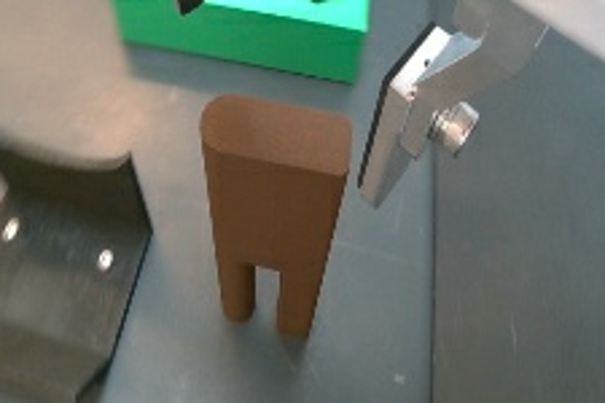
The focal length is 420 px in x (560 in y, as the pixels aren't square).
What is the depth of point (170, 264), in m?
0.31
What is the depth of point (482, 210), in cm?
28.9
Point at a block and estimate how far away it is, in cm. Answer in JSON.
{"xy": [278, 173], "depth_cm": 16.8}
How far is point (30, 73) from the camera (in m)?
0.39
